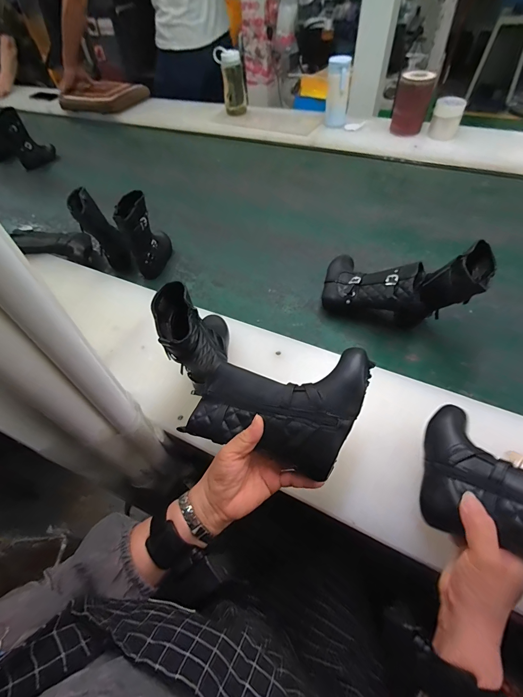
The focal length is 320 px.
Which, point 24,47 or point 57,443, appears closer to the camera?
point 57,443

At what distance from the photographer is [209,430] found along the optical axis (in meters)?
0.375

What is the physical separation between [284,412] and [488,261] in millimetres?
418

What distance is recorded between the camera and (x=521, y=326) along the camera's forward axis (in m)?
0.624

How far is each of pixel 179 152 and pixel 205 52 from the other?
61.3 centimetres

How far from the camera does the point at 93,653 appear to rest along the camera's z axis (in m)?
0.220

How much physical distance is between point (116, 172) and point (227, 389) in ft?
3.743

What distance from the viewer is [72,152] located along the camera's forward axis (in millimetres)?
1271

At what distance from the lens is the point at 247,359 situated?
0.548m

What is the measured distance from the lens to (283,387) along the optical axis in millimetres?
365

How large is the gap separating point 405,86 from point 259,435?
1.181m

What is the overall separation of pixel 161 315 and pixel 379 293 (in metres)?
0.392

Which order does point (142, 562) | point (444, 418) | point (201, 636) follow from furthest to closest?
point (444, 418)
point (142, 562)
point (201, 636)

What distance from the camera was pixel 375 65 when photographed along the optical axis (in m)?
1.097

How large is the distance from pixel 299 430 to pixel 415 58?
97.28 inches

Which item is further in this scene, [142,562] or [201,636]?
[142,562]

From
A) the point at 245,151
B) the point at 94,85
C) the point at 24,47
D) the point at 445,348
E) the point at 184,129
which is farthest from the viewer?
the point at 24,47

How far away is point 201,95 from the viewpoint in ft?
5.153

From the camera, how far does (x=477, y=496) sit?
0.325m

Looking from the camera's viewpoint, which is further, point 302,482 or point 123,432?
point 123,432

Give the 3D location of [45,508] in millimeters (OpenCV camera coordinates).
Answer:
(-890, 658, 1301)

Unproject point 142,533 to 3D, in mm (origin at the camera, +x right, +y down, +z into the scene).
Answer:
(-131, 202, 346)

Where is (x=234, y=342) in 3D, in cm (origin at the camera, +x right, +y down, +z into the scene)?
(-4.8, -1.1, 55.5)
